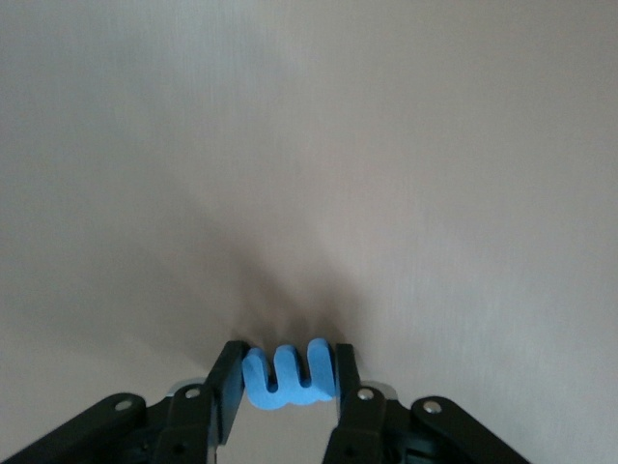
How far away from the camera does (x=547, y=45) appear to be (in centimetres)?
14.7

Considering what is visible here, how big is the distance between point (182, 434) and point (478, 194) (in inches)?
5.30

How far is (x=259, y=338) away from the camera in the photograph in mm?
157

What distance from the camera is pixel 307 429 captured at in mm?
163

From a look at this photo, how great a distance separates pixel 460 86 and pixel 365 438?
0.430ft

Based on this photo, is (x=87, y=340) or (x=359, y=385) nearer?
(x=359, y=385)

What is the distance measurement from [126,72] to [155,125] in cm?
2.2

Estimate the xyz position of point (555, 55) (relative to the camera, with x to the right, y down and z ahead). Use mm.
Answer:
(97, -72, 147)

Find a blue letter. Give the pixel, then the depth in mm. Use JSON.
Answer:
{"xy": [288, 379], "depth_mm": 148}

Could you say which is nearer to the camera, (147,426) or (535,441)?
(147,426)

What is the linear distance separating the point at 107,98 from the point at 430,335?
0.163 metres

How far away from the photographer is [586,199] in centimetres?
15.4

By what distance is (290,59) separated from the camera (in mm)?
145

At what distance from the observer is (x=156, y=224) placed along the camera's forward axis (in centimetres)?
15.1

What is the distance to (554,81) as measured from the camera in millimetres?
148

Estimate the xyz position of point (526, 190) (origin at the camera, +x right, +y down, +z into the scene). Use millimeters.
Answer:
(88, -19, 153)

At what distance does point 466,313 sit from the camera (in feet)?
0.521
